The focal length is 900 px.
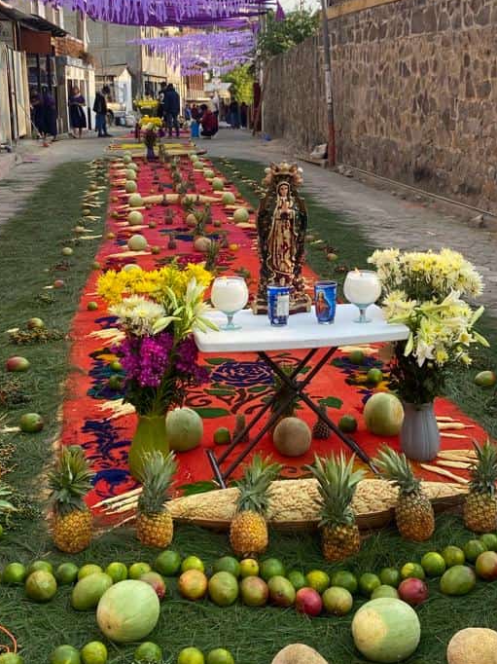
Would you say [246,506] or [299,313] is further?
[299,313]

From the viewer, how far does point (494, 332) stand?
23.1ft

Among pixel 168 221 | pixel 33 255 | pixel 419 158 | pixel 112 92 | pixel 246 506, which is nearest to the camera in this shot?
pixel 246 506

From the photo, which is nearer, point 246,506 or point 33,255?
point 246,506

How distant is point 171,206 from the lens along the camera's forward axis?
13964 mm

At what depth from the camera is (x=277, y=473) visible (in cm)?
421

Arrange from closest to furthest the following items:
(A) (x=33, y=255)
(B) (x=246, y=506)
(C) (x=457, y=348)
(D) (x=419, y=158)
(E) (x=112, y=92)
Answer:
(B) (x=246, y=506) < (C) (x=457, y=348) < (A) (x=33, y=255) < (D) (x=419, y=158) < (E) (x=112, y=92)

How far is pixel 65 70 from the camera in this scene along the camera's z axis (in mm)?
39984

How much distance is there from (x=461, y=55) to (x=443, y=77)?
0.82m

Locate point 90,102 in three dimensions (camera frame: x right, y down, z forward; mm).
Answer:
(-8975, -13056, 50981)

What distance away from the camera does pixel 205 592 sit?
3.44 m

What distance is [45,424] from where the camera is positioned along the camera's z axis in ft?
17.1

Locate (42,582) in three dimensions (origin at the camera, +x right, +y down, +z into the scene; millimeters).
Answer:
(-763, 927, 3384)

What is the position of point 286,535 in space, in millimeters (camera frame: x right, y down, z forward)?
(163, 871, 3862)

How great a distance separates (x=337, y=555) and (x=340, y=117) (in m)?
18.6

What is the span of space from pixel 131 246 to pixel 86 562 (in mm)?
6916

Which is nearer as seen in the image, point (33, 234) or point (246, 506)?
point (246, 506)

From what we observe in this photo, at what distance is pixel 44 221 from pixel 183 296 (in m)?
9.17

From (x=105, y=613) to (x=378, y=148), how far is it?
16.0 meters

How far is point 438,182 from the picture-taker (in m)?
14.8

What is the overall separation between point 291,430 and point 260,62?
1428 inches

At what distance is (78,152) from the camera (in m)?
26.4

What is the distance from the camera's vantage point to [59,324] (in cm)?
727
